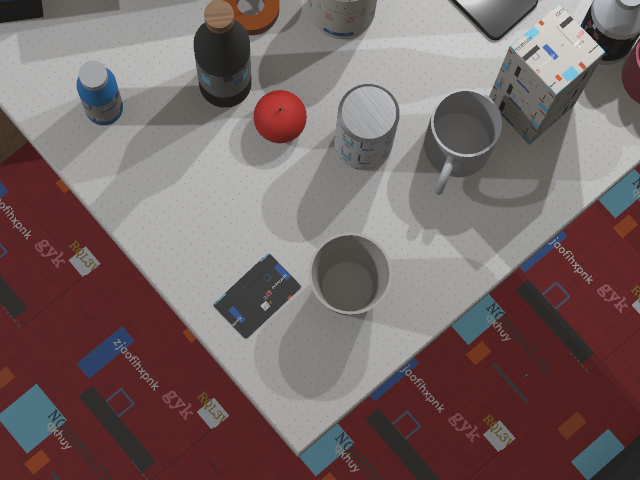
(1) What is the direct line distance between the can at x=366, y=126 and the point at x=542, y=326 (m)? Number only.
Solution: 1.08
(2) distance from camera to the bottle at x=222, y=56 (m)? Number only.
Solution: 1.83
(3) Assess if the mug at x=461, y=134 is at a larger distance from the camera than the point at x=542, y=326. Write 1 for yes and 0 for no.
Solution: 0
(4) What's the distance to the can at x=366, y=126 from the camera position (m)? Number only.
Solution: 1.85
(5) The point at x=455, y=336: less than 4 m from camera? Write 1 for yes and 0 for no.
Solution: 1
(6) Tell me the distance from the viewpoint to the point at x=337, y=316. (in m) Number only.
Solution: 1.93
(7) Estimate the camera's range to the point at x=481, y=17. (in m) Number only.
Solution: 2.00
